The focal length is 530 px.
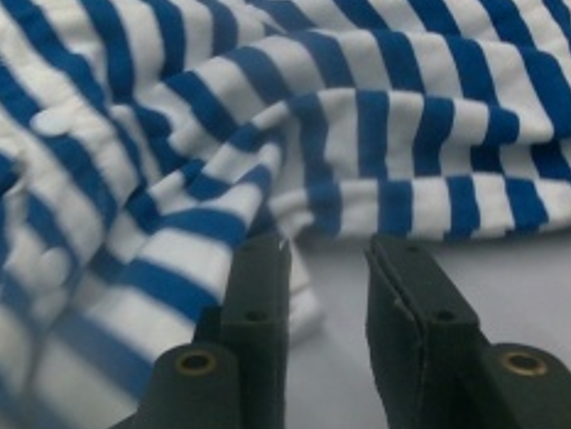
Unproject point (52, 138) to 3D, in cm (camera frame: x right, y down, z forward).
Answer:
(-5.4, -1.8, 12.4)

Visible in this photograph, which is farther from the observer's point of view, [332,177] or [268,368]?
[332,177]

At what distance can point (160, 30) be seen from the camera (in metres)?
0.164

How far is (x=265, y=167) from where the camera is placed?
144mm

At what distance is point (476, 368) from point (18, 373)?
82 millimetres

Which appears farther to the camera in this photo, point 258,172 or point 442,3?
point 442,3

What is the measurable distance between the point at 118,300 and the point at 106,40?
8.7cm

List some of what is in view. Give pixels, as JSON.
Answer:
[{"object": "shirt", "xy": [312, 99]}]

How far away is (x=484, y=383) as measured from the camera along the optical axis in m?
0.064

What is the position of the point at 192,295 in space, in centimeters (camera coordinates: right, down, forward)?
(-1.9, 1.7, 10.9)

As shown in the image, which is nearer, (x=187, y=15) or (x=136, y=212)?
(x=136, y=212)

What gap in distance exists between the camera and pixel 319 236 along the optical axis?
5.48 inches

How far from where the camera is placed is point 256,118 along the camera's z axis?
0.153m

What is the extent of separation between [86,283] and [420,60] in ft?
0.376

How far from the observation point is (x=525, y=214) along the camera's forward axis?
0.146 metres

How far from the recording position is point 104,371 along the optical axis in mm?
104

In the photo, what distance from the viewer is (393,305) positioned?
82mm

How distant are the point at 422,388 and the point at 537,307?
7.8 centimetres
